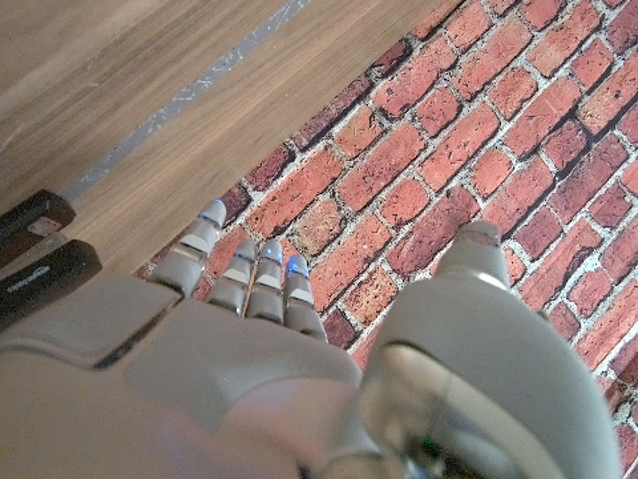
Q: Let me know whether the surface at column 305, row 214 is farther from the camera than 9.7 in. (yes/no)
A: Yes
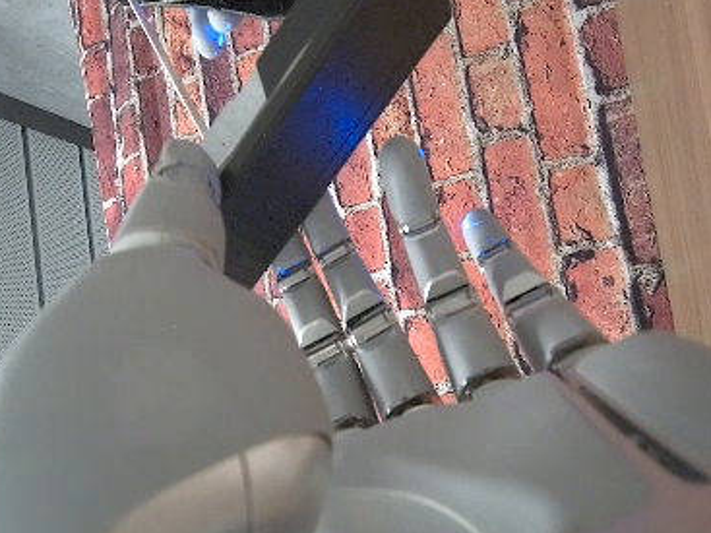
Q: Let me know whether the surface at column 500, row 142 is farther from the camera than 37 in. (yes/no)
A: No
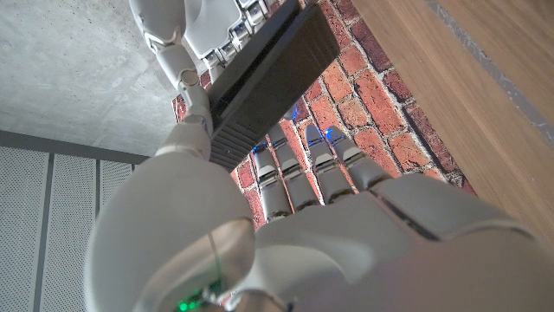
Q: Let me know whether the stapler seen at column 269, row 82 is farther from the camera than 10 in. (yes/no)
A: No
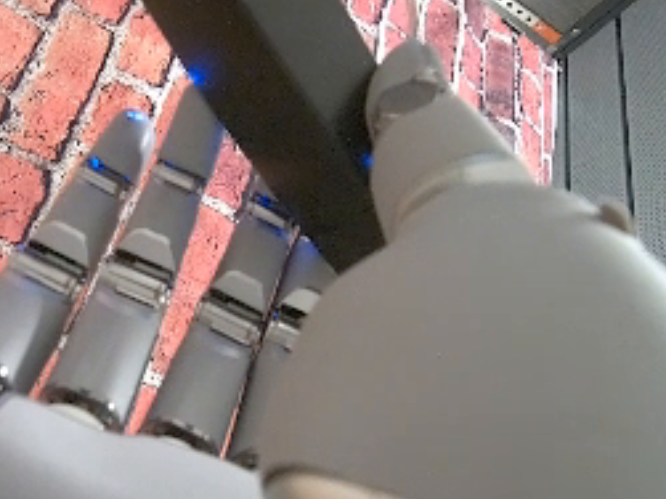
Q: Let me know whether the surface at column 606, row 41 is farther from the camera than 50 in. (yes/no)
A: Yes
